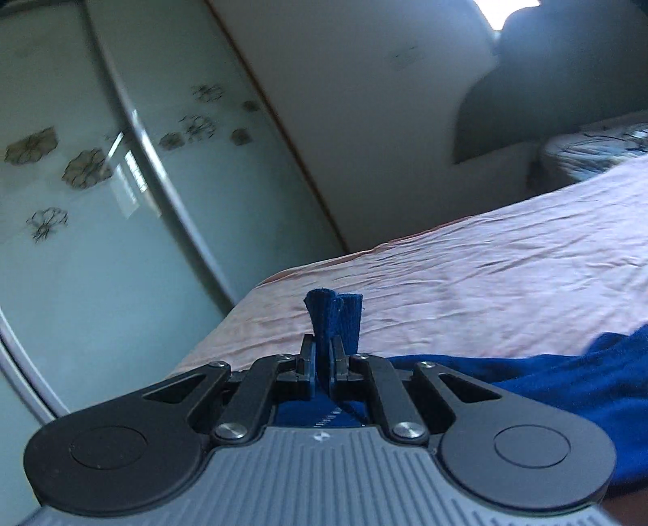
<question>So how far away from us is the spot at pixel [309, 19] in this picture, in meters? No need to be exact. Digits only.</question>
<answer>1.08</answer>
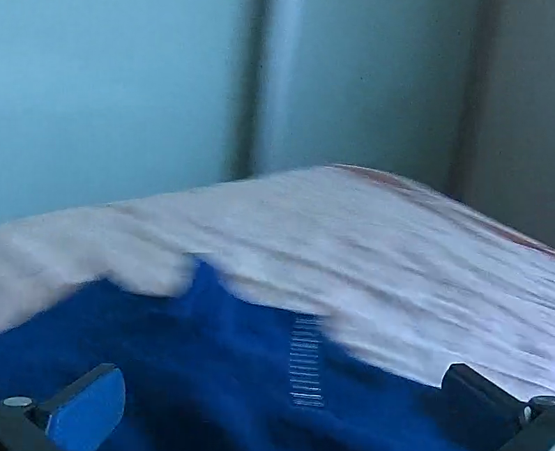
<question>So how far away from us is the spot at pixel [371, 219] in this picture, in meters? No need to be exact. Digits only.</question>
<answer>0.61</answer>
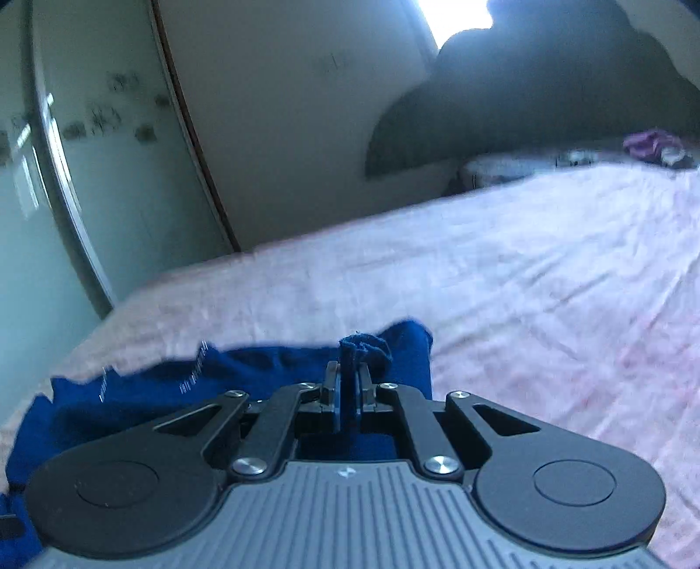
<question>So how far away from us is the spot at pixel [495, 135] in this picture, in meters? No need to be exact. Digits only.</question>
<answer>1.08</answer>
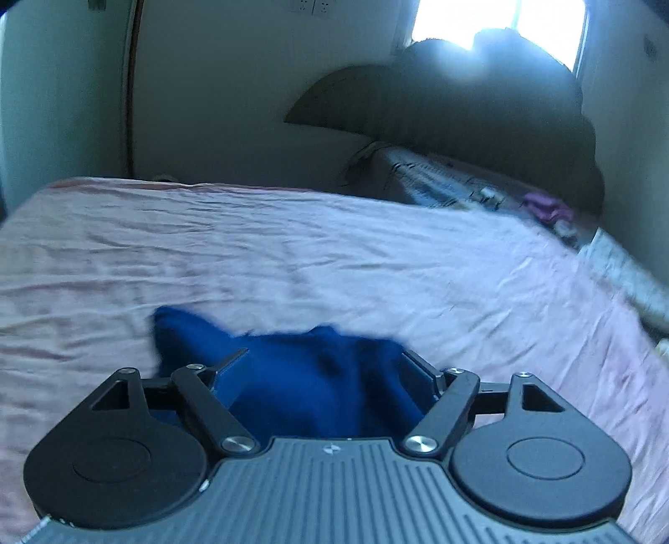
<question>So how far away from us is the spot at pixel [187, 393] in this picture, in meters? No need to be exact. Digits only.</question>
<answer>0.08</answer>
